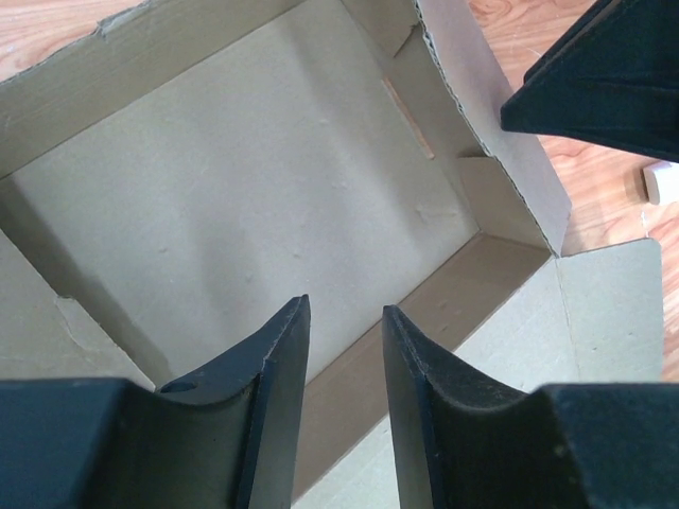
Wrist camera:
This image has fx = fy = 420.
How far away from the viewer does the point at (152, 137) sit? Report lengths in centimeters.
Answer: About 21.0 cm
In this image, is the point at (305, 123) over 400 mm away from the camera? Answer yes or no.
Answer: No
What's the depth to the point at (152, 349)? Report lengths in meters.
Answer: About 0.213 m
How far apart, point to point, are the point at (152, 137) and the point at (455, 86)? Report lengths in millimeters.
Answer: About 152 mm
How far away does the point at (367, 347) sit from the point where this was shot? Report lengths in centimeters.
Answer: About 24.4 cm
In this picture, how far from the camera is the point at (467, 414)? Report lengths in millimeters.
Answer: About 44 mm
